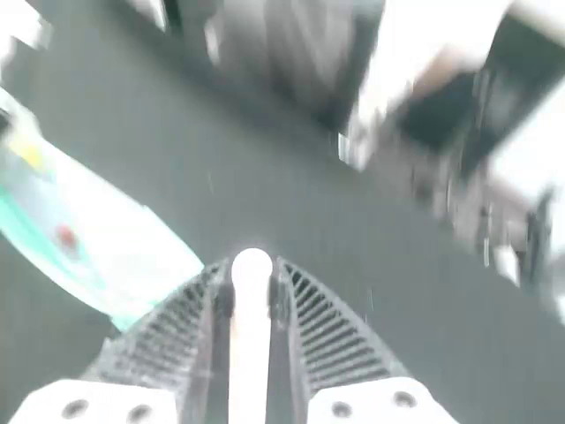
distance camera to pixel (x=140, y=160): 18.5 in.
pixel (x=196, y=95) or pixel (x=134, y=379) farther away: Pixel (x=196, y=95).
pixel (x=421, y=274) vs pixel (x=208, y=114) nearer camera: Pixel (x=421, y=274).
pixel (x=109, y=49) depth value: 22.9 in.
